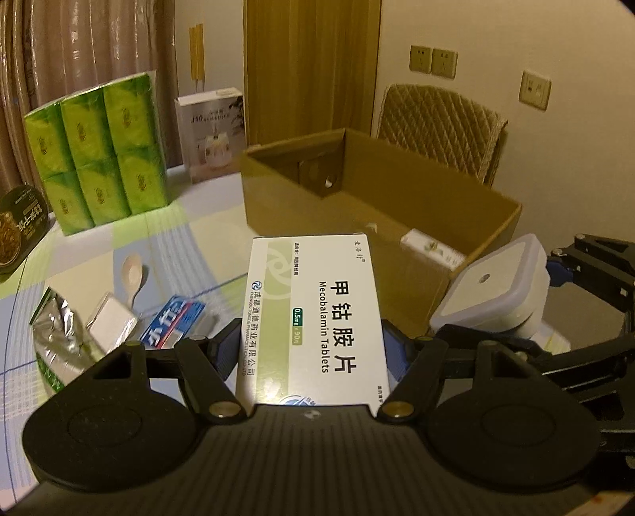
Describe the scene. A black gripper reaches over a table with a plaid cloth, with a medicine box between its jaws. On the table are green tissue-like packs, an open cardboard box, a small spoon and several packages. Behind it are a quilted chair, a curtain and a wall with switches or sockets.
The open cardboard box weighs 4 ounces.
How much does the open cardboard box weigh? 4 ounces
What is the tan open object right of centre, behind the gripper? An empty-looking cardboard box
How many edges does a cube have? 12 edges
Which lies at a shorter distance from the camera: the white-and-green Mecobalamin tablet box at (313, 313) or the open cardboard box at (397, 206)? It looks like the white-and-green Mecobalamin tablet box is nearer.
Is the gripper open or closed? Open, around a box
Which is closer: the wooden spoon at (132, 273), the surface at (108, 295)? That's the surface at (108, 295).
